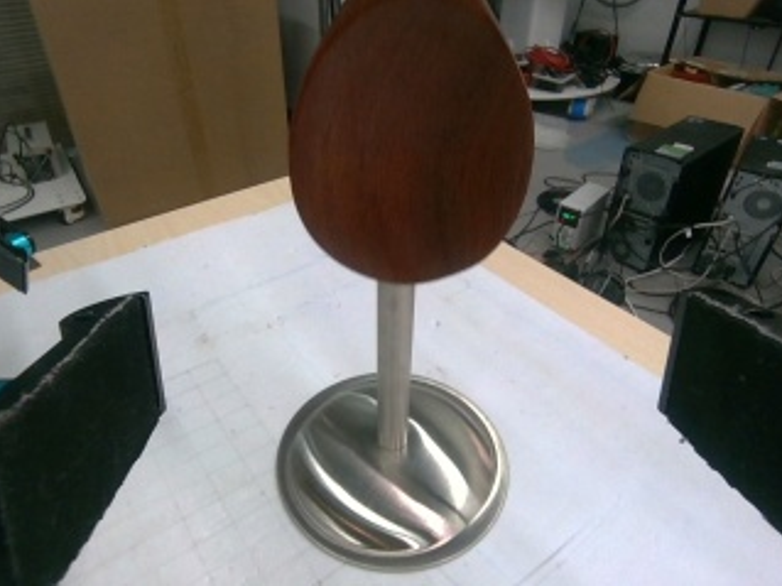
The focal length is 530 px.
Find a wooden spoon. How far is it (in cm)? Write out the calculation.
Location: (413, 121)
Edges: (290, 140), (530, 140)
Size in pixels = 530 - 290 = 240 px
Physical size: about 7.2 cm
Depth = focal length * physical size / size in pixels = 530 * 7.2 / 240 = 15.9 cm
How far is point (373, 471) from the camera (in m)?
0.332
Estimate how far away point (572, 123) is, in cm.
268.4
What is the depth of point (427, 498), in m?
0.316
